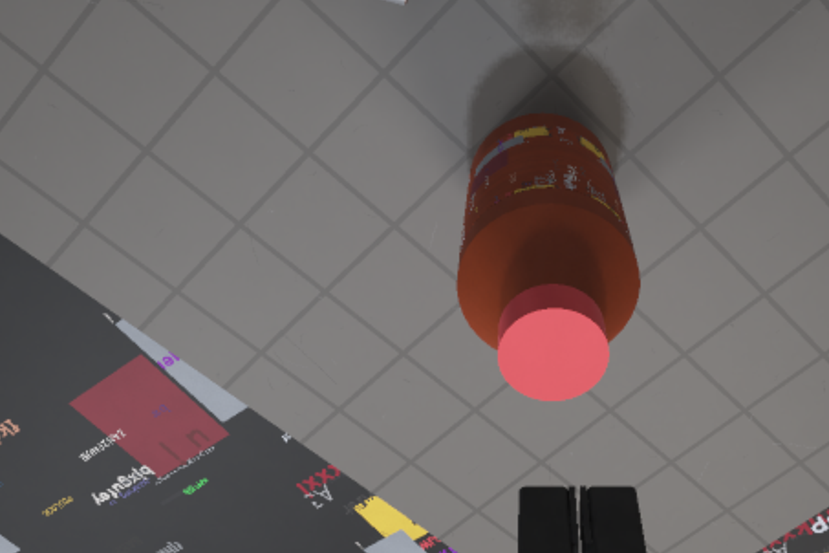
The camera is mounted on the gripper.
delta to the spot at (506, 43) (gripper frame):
Left by 1.8 centimetres / up by 5.4 centimetres / forward by 18.0 centimetres
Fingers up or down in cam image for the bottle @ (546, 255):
Up
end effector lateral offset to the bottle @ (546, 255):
Left by 0.5 centimetres
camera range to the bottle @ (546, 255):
23.6 centimetres
